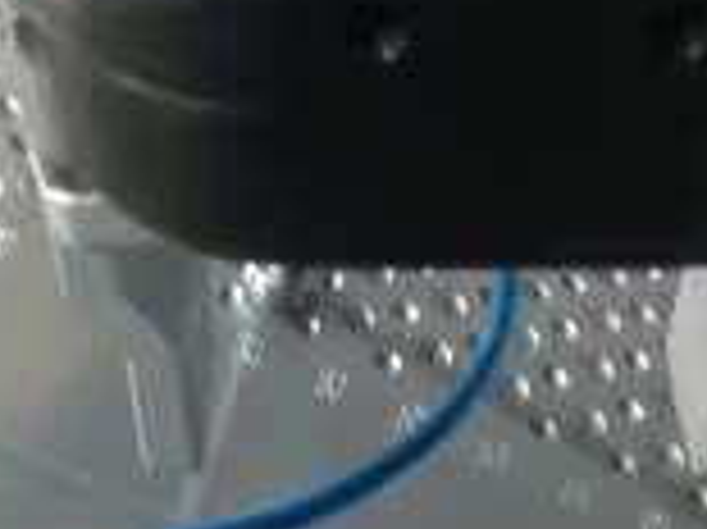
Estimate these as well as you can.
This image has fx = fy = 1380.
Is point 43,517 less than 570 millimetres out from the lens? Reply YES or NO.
YES
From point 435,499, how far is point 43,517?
84 millimetres
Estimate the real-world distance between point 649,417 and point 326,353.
83 millimetres
